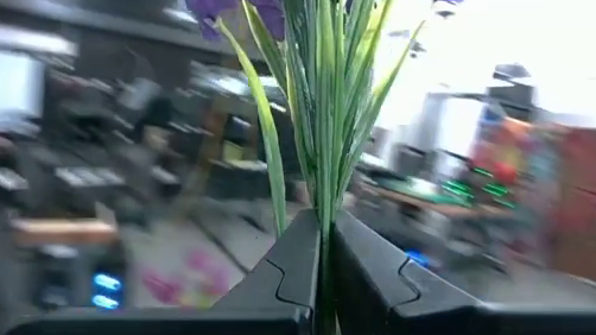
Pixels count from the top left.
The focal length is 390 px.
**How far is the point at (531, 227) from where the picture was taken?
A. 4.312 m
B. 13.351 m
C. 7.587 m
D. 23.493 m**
A

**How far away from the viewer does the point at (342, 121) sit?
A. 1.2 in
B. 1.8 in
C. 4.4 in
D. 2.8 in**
C

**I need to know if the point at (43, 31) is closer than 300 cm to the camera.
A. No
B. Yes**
A

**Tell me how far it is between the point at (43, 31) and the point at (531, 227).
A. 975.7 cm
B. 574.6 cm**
B

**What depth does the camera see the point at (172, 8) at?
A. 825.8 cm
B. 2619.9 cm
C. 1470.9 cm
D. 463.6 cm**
D

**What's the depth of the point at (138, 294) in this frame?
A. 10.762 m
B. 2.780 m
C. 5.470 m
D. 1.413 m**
B

